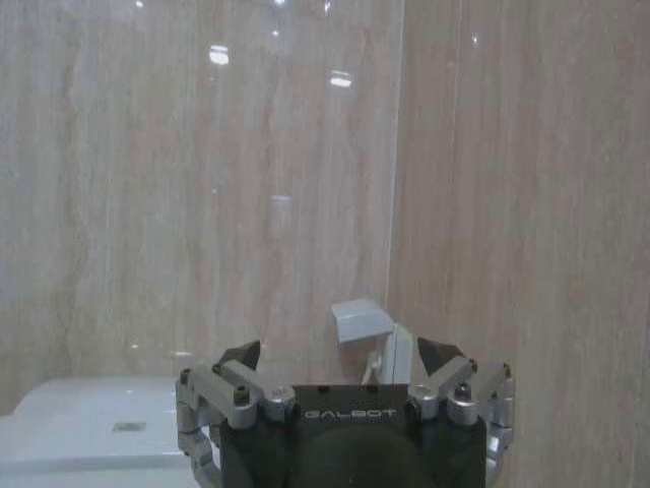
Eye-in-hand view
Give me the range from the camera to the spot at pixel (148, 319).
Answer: 24.8 in
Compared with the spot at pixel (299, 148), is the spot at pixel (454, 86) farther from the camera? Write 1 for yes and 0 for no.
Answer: 0
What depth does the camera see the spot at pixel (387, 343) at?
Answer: 25.1 in
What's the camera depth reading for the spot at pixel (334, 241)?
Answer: 27.3 in
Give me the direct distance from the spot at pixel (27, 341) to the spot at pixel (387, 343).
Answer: 25.9 in
